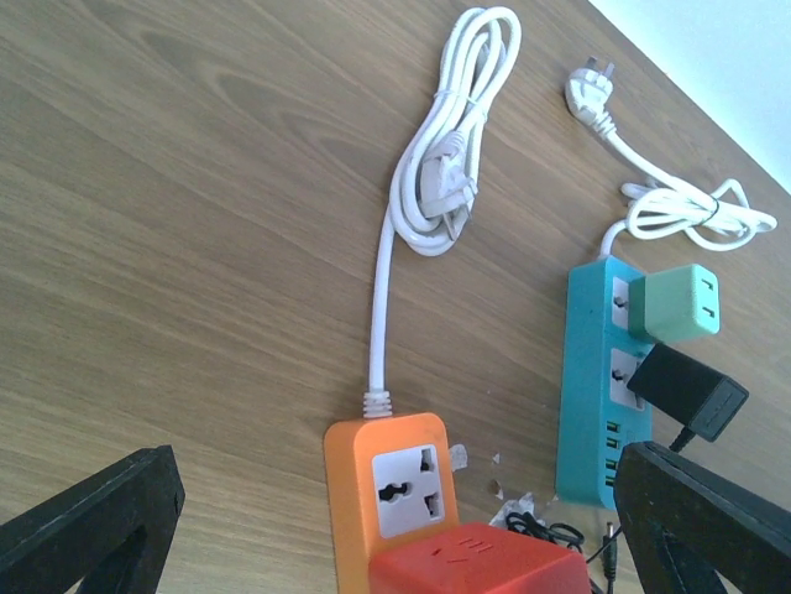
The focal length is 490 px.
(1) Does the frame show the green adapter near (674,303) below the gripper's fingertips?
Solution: no
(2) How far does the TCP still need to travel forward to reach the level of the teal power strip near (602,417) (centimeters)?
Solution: 15.5 cm
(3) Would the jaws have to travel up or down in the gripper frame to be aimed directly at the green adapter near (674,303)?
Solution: down
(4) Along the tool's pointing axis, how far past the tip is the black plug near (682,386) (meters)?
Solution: 0.149 m
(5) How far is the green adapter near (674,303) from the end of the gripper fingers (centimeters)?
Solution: 25.9 cm
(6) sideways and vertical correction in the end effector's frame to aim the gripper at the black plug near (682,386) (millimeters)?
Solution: 159 mm right, then 85 mm down
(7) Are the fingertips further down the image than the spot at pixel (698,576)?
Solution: no
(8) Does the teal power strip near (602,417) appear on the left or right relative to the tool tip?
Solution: right
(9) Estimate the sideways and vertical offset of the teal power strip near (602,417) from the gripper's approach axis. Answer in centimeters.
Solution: 12.2 cm right, then 11.1 cm down
